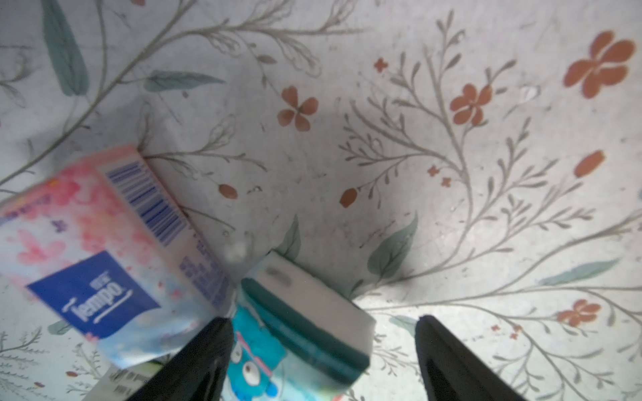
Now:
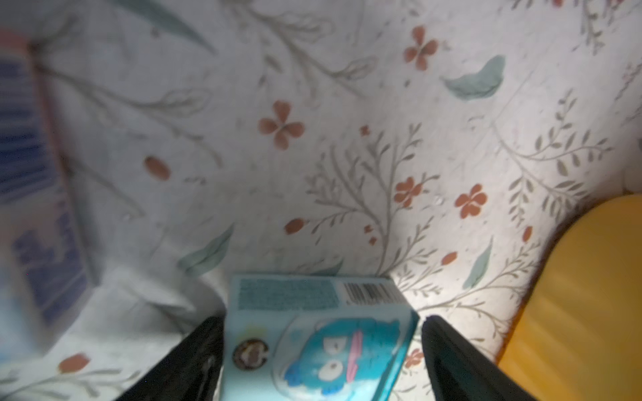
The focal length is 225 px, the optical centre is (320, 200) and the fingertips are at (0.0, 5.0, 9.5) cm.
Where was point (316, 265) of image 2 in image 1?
[388, 228]
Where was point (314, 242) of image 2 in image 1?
[375, 206]
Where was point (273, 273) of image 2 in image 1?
[347, 248]
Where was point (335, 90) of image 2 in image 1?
[329, 43]
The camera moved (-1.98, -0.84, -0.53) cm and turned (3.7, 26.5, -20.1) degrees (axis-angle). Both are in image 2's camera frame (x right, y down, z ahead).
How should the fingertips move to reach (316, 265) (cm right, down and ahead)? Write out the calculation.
Same point in image 1: (388, 228)
Lens distortion: small
Corrected for the turn = (388, 228) rotated by (-3.7, -26.5, 20.1) degrees = (268, 246)
Shift in x = 268 - 316 = -48 px
Pixels from centre = 268 - 320 = -52 px
Depth = (focal length * move right - pixels from centre * move ahead) / shift = (225 * (-1.98) - (-52) * (-0.53)) / (-48) = (-445.5 - 27.56) / (-48) = -473.06 / (-48) = 9.9 cm
Right of the camera: about -0.2 cm
Down from the camera: about 2.7 cm
From the fingertips = (right, down, depth) - fingertips = (-0.2, 2.7, 9.9) - (0.0, 5.0, 9.5) = (-0.2, -2.3, 0.4) cm
Is that point where the fingertips would close? no
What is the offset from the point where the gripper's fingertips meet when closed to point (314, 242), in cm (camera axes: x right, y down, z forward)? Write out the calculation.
Same point in image 1: (375, 206)
Lens distortion: small
Corrected for the turn = (375, 206) rotated by (-3.7, -26.5, 20.1) degrees = (263, 221)
Shift in x = 263 - 314 = -51 px
Pixels from centre = 263 - 320 = -57 px
Depth = (focal length * move right - pixels from centre * move ahead) / shift = (225 * (-1.98) - (-57) * (-0.53)) / (-51) = (-445.5 - 30.21) / (-51) = -475.71 / (-51) = 9.3 cm
Right of the camera = (x - centre x) * depth / focal length = (314 - 320) * 9.3 / 225 = -0.2 cm
Down from the camera = (y - centre y) * depth / focal length = (242 - 200) * 9.3 / 225 = 1.7 cm
From the fingertips = (right, down, depth) - fingertips = (-0.2, 1.7, 9.3) - (0.0, 5.0, 9.5) = (-0.2, -3.3, -0.2) cm
Is that point where the fingertips would close? no
